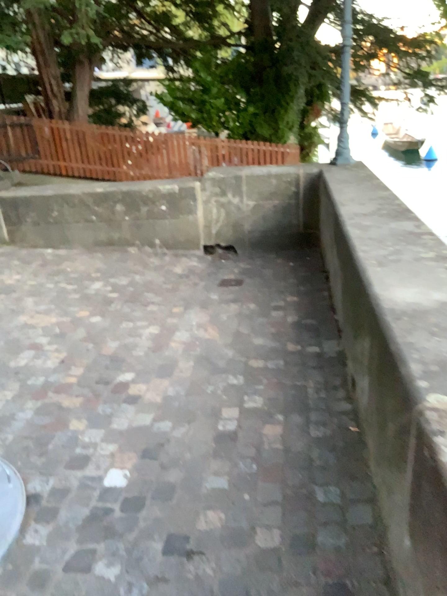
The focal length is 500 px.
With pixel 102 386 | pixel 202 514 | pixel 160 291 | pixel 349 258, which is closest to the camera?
pixel 202 514

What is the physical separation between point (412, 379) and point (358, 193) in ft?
7.99

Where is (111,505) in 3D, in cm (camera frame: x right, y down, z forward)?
(-42, 81, 190)

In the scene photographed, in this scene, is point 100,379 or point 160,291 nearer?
point 100,379

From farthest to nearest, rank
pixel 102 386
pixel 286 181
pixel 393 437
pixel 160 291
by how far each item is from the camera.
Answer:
pixel 286 181, pixel 160 291, pixel 102 386, pixel 393 437

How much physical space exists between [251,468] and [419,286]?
98cm

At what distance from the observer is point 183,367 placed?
2.90m

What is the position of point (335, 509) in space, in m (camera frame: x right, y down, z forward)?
(0.41, 0.79, 1.80)

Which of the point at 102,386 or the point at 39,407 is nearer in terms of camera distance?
the point at 39,407

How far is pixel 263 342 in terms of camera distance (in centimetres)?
314

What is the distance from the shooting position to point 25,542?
175cm

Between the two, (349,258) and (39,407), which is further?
(39,407)

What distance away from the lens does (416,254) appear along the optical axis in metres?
2.29

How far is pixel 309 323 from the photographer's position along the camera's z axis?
11.0 ft

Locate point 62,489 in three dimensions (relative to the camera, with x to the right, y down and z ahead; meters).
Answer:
(-0.64, 0.79, 2.00)

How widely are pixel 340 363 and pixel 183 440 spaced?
106 centimetres

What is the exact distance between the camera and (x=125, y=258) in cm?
499

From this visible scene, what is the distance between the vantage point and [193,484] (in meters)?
1.98

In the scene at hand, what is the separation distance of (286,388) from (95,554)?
1253 millimetres

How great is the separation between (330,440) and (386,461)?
1.80ft

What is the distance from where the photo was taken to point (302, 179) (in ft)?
16.2

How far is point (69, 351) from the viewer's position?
3.16 m

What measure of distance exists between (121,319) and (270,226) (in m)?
2.00
